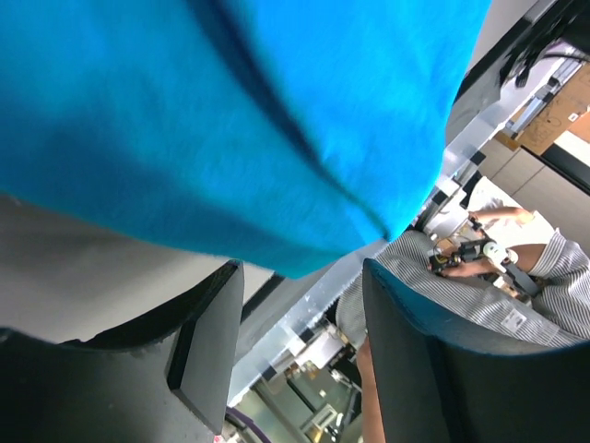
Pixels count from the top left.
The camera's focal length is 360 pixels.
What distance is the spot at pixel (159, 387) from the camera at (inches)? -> 2.5 in
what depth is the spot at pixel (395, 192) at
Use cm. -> 12.6 cm
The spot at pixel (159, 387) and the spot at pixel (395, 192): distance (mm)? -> 94 mm
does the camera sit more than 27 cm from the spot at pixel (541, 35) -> Yes
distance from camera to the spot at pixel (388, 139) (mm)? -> 126 mm
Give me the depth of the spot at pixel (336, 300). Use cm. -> 109.1 cm
